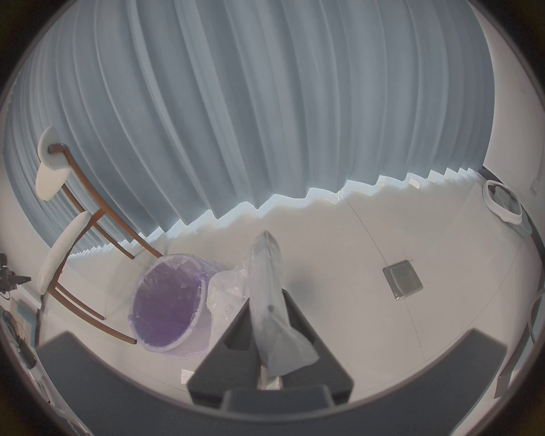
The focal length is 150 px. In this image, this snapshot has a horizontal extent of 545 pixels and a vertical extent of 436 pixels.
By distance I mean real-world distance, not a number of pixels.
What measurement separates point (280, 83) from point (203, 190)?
513 mm

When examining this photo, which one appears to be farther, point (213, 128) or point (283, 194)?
point (283, 194)

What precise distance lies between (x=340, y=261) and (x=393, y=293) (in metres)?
0.206

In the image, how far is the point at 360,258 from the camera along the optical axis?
458mm

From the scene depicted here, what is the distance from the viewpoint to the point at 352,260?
0.461 meters

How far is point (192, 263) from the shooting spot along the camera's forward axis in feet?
0.973

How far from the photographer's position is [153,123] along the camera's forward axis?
1.458ft

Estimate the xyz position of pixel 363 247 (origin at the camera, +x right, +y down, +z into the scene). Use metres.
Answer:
(0.340, 0.108, 0.483)

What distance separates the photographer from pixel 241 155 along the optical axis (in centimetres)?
53.3

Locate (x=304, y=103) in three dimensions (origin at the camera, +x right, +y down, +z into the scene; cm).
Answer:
(11.8, -40.8, 43.4)

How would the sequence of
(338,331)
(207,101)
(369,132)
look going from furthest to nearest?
(369,132)
(207,101)
(338,331)

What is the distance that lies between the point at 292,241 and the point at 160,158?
685 millimetres

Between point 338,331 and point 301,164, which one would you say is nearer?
point 338,331

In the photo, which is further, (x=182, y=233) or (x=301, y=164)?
(x=182, y=233)

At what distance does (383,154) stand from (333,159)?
0.270 meters

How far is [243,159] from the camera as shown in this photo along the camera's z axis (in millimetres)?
548

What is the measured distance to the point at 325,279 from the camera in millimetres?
442

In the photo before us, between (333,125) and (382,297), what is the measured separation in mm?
619

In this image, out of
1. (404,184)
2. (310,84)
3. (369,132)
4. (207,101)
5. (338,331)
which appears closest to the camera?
(338,331)

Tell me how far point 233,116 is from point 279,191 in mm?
408

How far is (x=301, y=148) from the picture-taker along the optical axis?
0.536 m

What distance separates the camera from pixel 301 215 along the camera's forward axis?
0.670m

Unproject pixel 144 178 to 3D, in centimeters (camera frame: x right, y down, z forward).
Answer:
(-65.4, -20.1, 59.1)
